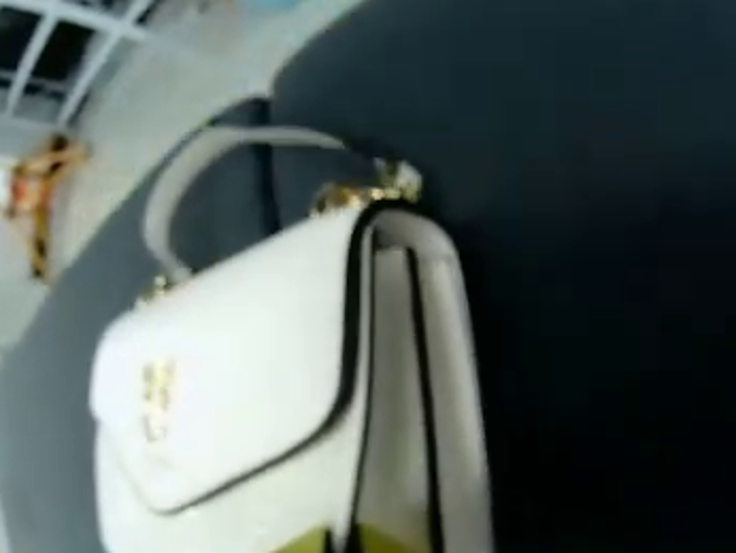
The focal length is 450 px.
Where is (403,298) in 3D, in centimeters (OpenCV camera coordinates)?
(1.1, 0.7, 13.8)

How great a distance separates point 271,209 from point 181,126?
1.851 meters

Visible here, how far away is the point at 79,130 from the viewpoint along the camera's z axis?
2800 mm

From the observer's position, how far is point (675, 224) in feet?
0.388

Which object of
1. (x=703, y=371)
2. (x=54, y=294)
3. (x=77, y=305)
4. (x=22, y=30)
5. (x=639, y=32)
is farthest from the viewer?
(x=22, y=30)

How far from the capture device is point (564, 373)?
13.3 cm

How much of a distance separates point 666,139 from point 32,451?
73.9 cm

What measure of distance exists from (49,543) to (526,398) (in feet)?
2.216

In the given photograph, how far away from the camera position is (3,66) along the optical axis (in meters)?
2.489

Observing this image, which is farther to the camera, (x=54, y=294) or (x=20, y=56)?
(x=20, y=56)

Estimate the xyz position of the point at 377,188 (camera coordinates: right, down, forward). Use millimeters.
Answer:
(4, -36, 184)

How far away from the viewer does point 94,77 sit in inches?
112.27

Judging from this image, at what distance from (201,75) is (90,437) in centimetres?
184.3

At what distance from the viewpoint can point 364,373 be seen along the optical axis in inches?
4.78

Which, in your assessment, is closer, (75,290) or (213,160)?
(213,160)

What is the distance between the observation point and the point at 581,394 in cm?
12.8

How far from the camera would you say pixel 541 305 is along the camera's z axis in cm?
14.1

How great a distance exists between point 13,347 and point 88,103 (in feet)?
10.027

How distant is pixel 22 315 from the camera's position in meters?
2.352

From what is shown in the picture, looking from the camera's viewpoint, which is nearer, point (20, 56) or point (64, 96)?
point (20, 56)

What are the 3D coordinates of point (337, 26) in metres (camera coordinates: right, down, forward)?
(-0.014, -0.134, 0.215)

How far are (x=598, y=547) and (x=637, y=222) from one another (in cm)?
10.5

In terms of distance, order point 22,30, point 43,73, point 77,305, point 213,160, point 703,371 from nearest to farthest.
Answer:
1. point 703,371
2. point 213,160
3. point 77,305
4. point 22,30
5. point 43,73
